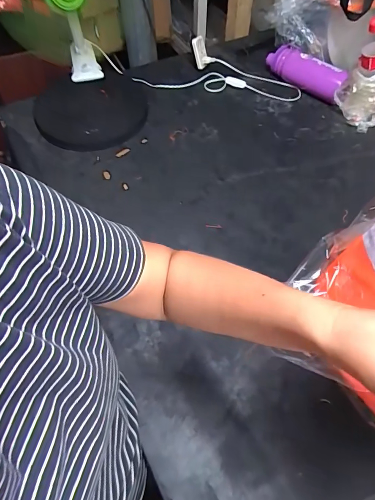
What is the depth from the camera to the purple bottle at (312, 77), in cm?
90.2
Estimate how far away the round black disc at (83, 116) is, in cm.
84.2
